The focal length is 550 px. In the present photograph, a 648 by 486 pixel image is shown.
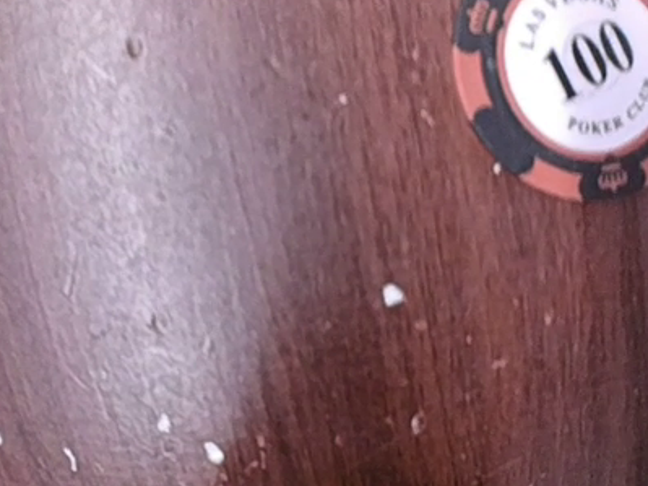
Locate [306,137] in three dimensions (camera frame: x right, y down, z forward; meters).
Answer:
(-0.003, -0.015, 0.077)

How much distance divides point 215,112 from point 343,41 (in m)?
0.021

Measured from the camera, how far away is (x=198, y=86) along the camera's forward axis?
0.251ft

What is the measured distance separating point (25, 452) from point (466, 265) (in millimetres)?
91

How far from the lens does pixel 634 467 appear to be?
0.084m

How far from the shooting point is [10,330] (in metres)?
0.088

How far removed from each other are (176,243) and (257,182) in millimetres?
16

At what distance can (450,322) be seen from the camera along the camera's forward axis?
0.265 ft

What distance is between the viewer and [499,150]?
0.072m

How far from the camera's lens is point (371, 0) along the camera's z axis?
0.072 meters

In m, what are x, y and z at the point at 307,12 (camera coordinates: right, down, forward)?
(-0.002, -0.032, 0.073)

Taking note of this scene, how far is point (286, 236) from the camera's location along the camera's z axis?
0.263ft

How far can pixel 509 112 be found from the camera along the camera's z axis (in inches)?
2.79

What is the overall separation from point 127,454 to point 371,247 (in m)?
0.058

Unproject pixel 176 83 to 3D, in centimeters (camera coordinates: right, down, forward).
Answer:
(-2.2, -2.3, 7.7)

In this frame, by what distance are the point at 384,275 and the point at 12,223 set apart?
0.062 metres

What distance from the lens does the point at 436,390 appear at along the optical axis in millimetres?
83

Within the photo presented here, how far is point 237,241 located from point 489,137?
0.128ft
